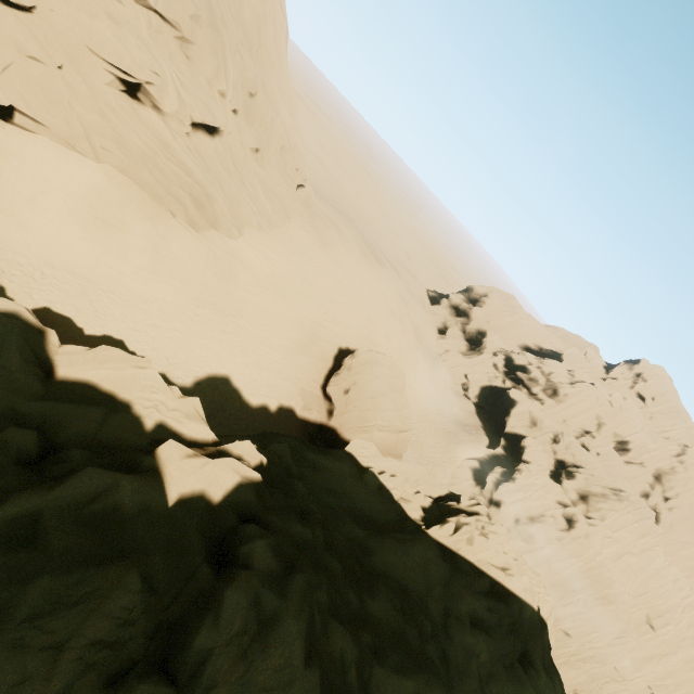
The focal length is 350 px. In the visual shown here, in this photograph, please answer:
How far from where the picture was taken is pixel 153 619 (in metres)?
4.78

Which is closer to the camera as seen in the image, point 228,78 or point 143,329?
point 143,329

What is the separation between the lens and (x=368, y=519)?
14.6 meters

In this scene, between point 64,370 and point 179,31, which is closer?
point 64,370

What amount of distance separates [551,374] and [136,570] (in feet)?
212

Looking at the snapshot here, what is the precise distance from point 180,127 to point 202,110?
1.84 m

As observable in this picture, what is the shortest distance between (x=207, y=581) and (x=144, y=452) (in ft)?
9.34

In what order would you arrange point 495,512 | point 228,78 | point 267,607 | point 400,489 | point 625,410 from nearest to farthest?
point 267,607 < point 400,489 < point 228,78 < point 495,512 < point 625,410

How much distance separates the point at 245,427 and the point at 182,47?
23839 mm

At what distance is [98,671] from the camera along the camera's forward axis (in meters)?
4.19

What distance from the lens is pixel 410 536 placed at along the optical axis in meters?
14.8

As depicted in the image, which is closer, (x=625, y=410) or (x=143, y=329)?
(x=143, y=329)

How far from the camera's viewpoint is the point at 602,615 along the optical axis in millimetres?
30141

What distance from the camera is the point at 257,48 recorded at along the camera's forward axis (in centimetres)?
2742

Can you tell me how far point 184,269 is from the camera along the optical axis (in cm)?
2420

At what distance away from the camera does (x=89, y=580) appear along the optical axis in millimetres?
4434

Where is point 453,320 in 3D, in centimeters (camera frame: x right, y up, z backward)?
(2457, 611, -7981)

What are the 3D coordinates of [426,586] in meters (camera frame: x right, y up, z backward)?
(2.99, -8.98, -13.03)

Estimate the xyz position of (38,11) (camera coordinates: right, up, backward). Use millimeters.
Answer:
(-14475, 15747, -16281)

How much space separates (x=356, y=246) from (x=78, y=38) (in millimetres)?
34280

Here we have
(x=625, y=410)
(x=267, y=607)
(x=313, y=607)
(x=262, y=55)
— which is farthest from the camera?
(x=625, y=410)

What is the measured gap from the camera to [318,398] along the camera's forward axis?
95.1ft

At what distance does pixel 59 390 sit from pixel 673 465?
71.5 m
